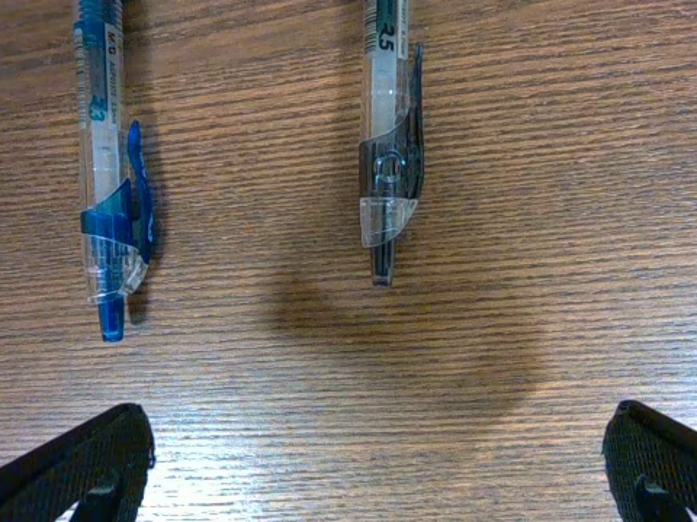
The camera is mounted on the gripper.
How far forward until the jaws are level with the blue pen at pixel (115, 229) in cm? Leave out the unit.
3.6

What lateral correction lines the TCP up with the blue pen at pixel (115, 229) in cm?
left by 6.6

For the gripper to line up with the blue pen at pixel (115, 229), what vertical move in the tool frame is needed in cm?
up by 2.9

